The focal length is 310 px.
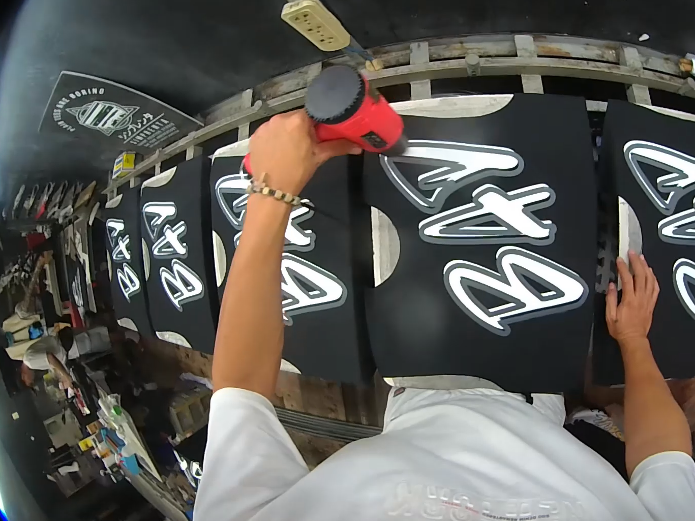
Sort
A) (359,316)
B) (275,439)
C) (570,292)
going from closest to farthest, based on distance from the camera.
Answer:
1. (275,439)
2. (570,292)
3. (359,316)

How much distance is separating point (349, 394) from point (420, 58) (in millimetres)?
1481

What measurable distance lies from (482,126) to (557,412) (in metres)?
0.557

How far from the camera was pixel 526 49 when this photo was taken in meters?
0.428

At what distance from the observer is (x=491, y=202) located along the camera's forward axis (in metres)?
0.481

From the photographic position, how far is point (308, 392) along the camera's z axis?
1.589 meters

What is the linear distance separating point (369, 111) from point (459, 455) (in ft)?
1.282

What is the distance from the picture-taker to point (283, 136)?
0.328m

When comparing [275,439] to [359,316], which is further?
[359,316]

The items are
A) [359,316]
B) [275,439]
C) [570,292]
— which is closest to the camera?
[275,439]

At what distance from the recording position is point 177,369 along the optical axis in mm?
2395

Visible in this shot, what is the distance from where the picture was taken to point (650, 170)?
0.337 m

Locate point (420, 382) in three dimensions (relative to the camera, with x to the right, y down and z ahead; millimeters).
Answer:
(135, 240, 569)

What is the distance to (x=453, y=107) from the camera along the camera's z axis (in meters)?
0.492

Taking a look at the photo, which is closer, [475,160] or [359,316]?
[475,160]

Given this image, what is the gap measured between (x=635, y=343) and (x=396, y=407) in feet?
1.480

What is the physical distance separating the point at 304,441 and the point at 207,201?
1578 millimetres

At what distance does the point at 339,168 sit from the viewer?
59.1cm

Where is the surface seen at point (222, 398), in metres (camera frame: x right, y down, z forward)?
(-0.141, 0.142, 0.294)

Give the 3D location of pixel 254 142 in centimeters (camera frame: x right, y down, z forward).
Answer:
(-11.8, -14.0, 35.1)

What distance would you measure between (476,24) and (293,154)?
0.460 metres

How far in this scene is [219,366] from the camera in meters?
0.337
